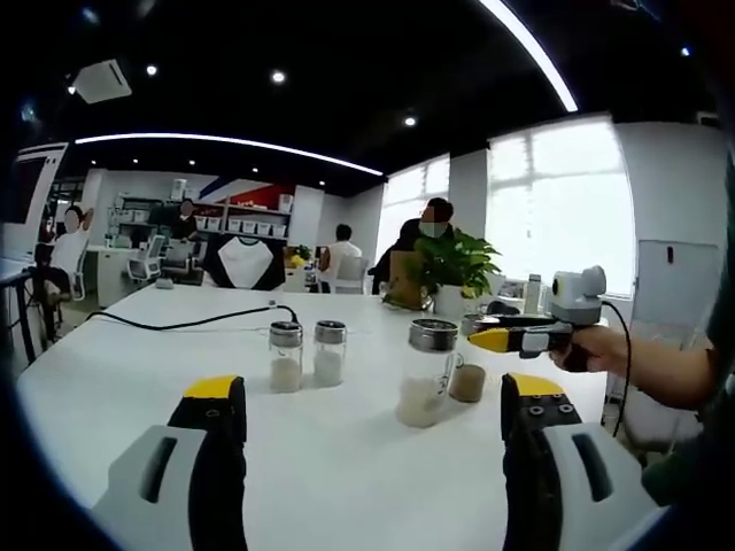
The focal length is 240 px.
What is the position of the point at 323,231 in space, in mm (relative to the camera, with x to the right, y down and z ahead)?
(-1188, -940, 5336)

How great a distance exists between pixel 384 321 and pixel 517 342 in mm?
544

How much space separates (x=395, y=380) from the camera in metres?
0.356

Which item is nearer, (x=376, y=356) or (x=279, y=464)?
(x=279, y=464)

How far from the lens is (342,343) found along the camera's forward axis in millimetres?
319

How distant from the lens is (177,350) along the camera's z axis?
0.290 meters

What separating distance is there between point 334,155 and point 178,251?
3.207 meters

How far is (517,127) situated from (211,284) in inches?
123.13

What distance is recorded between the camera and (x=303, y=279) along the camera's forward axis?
281.5 cm

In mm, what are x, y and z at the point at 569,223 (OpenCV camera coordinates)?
(1805, -463, 1689)

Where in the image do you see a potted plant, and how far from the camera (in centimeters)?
(457,266), 89.3 centimeters

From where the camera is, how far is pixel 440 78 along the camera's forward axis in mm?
1794

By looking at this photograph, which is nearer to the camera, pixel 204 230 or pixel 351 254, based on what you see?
pixel 351 254

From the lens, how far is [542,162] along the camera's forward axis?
188.3cm

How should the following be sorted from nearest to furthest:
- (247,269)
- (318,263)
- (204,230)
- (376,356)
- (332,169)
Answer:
1. (376,356)
2. (247,269)
3. (318,263)
4. (204,230)
5. (332,169)

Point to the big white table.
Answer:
(126,344)

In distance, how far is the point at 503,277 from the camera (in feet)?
4.333

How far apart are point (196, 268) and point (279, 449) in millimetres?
4276

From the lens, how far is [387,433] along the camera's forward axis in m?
0.220
